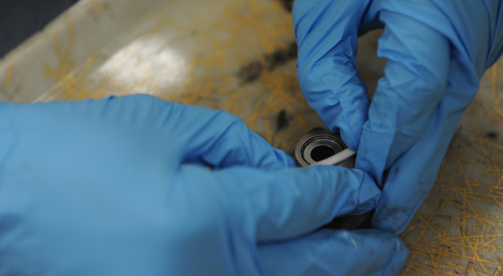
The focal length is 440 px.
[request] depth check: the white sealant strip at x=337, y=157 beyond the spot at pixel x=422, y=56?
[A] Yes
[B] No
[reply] [A] Yes
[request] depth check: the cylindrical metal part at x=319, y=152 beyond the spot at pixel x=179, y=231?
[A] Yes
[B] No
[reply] [A] Yes
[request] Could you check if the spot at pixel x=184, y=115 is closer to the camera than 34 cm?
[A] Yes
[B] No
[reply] [A] Yes
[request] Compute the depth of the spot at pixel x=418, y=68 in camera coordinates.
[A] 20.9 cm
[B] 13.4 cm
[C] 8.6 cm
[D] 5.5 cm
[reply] [B] 13.4 cm
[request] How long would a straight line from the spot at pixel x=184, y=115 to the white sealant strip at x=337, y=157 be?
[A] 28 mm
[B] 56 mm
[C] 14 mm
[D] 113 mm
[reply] [B] 56 mm
